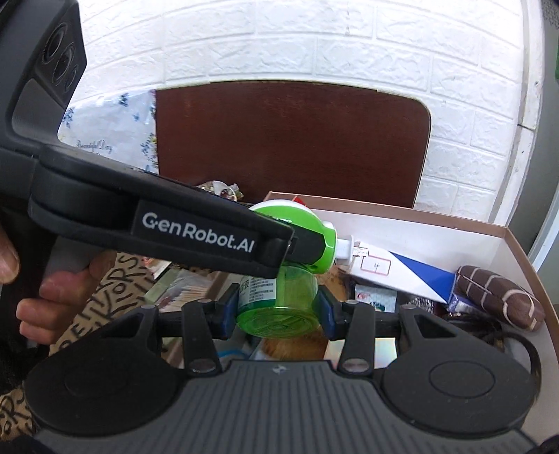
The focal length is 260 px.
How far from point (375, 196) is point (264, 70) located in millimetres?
289

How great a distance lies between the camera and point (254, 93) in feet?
1.25

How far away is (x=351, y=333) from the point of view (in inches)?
2.87

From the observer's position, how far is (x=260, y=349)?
0.18 m

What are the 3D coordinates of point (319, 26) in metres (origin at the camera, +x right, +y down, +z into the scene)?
(0.063, -0.331, 0.328)

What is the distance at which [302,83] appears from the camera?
0.35 metres

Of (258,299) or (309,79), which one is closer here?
(258,299)

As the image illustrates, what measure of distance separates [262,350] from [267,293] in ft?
0.31

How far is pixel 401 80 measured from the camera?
0.34m

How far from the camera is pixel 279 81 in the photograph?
0.36 m

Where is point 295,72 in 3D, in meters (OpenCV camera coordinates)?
(0.025, -0.262, 0.382)

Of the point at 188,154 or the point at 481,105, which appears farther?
the point at 188,154

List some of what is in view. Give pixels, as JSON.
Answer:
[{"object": "box", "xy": [517, 241]}]

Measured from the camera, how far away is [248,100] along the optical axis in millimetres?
390

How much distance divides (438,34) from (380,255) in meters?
0.39

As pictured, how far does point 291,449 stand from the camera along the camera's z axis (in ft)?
0.11

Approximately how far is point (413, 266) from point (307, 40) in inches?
14.80

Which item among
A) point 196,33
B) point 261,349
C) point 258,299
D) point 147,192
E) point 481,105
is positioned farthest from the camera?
point 196,33
